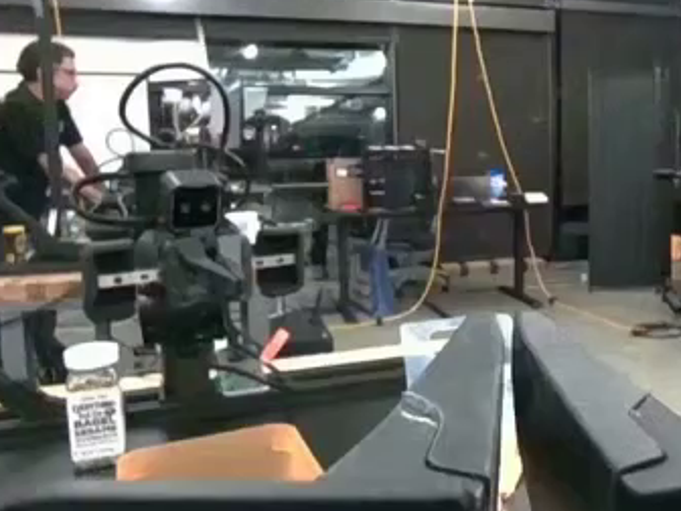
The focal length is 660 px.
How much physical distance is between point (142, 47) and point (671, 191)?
398.6cm

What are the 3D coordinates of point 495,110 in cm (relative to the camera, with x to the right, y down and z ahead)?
(118.2, -110.7, 488.8)

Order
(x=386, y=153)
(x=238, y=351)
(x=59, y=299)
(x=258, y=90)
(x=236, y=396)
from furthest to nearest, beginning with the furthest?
(x=258, y=90) > (x=386, y=153) > (x=59, y=299) > (x=238, y=351) > (x=236, y=396)

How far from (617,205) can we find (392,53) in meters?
2.076

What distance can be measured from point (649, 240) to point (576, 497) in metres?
5.378

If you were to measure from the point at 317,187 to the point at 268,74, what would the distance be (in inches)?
33.72

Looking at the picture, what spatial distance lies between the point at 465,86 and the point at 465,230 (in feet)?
3.626

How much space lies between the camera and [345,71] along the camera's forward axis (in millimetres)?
4760

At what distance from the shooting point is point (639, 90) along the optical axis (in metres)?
4.725

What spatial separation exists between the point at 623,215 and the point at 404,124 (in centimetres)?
184.4

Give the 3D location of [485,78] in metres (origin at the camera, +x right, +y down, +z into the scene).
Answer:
(1.093, -1.341, 4.837)

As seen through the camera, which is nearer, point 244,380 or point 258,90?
point 244,380

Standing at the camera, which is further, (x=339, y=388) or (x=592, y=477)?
(x=339, y=388)

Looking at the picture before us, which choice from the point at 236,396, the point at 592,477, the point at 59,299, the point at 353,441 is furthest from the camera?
the point at 59,299

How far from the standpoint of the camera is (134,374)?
904 mm

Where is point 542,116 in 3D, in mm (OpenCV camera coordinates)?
(1568, -1084, 4936)

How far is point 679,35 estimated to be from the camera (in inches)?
196.81

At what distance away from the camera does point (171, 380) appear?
2.505ft

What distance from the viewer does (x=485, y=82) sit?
484.1 centimetres

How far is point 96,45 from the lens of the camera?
462.3cm

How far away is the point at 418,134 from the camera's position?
191.80 inches

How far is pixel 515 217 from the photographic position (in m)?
5.002

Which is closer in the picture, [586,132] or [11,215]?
[11,215]
